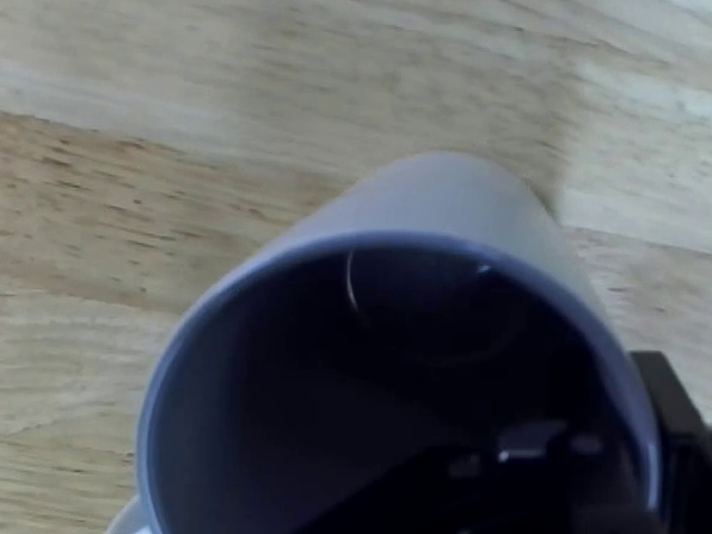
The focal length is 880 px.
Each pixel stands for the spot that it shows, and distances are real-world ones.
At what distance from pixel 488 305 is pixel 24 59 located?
0.487ft

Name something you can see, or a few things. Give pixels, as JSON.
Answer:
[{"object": "cup", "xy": [453, 196]}]

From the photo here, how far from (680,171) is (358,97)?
0.311 ft

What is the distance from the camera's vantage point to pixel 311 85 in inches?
9.93

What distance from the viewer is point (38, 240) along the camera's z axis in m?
0.274

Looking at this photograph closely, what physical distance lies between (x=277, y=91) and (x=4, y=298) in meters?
0.107

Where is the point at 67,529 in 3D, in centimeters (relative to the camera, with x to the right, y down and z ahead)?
(-9.5, 8.8, 30.2)

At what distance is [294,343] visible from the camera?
0.231m

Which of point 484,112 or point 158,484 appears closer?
point 158,484

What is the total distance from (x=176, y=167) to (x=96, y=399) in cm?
8.0

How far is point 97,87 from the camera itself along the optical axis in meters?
0.260

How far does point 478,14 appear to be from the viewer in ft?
0.793

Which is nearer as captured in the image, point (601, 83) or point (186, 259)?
point (601, 83)

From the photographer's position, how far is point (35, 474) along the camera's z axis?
0.297 m

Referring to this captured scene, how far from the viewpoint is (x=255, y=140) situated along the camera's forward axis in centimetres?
25.9

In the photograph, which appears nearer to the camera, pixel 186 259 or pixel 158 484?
pixel 158 484

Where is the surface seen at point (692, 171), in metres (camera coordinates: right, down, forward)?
(0.097, -0.028, 0.246)

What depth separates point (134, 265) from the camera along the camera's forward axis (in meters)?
0.273
